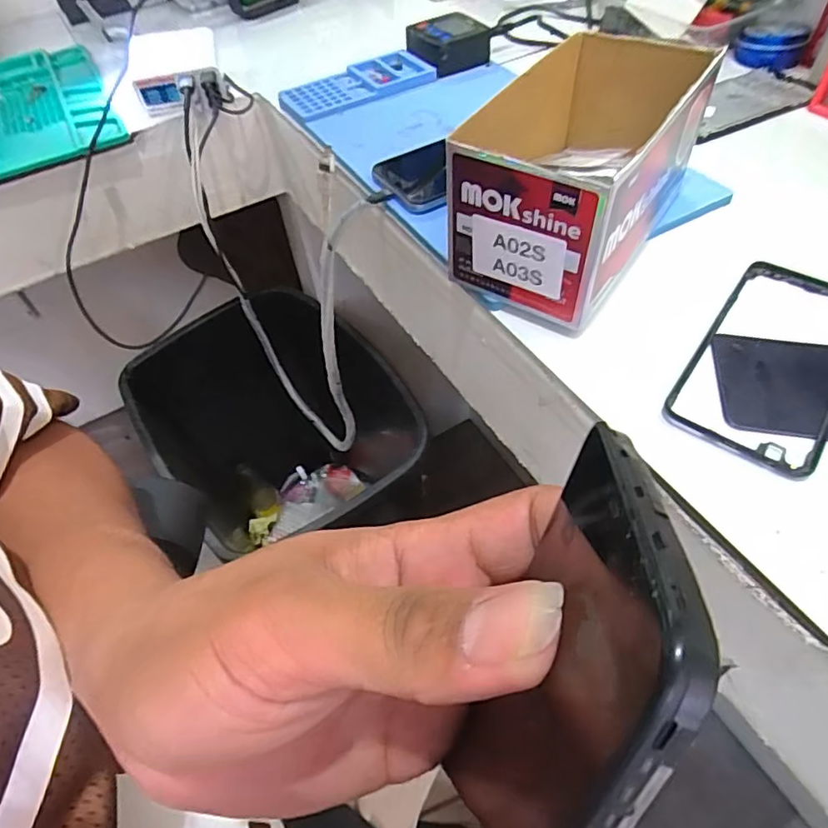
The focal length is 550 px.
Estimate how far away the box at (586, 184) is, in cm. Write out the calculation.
Edge pixels: (658, 39), (524, 315)
Physical size ≈ 19.9 cm
Size in the image = √((658 - 524)² + (315 - 39)²) = 307 px
Depth = focal length · physical size / size in the image = 550 · 19.9 / 307 = 35.7 cm
